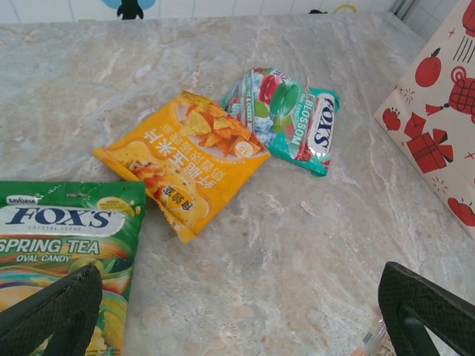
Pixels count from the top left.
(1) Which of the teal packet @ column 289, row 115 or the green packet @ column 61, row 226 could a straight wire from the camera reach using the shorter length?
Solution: the green packet
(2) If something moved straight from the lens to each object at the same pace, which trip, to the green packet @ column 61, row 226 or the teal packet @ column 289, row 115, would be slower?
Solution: the teal packet
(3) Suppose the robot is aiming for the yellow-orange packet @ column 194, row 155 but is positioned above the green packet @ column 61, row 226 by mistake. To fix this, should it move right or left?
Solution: right
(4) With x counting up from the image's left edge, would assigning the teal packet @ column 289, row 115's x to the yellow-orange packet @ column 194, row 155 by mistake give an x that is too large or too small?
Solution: too large
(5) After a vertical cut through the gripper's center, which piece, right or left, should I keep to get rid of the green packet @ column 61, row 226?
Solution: right
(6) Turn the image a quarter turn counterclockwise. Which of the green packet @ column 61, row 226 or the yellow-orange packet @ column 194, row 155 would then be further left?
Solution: the yellow-orange packet
